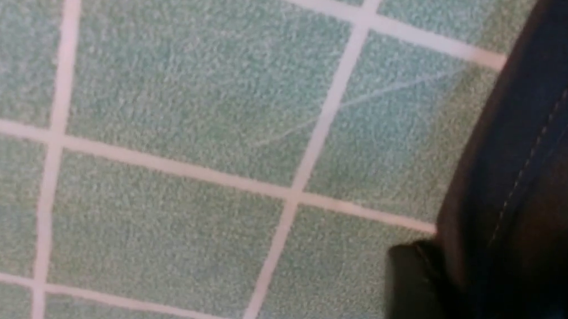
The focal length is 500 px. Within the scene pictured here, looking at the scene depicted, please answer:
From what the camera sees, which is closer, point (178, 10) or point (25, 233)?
point (178, 10)

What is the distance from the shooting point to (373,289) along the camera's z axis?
0.12 metres

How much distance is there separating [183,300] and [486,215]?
2.85 inches

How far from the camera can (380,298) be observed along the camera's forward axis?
12.5 centimetres

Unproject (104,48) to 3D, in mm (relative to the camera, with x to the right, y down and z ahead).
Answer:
(-31, -19, 89)

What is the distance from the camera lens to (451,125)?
0.10 metres

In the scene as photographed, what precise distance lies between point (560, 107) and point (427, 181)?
30mm

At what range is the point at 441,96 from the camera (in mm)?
96

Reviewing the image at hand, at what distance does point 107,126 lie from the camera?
0.10m

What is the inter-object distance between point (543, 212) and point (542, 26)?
0.133ft

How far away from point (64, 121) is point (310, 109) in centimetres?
4.6

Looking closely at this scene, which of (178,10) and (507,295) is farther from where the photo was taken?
(507,295)

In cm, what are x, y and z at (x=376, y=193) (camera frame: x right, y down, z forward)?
(2.0, 0.7, 10.8)

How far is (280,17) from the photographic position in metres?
0.09

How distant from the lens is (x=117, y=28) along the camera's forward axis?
0.09 m

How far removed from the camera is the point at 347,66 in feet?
0.30

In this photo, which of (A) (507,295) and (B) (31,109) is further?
(A) (507,295)

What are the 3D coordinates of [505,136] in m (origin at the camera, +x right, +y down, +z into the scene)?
(0.045, -0.005, 0.100)

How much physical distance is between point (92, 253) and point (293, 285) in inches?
1.81

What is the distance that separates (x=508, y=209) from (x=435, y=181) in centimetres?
1.7

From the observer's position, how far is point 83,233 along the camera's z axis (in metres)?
0.11
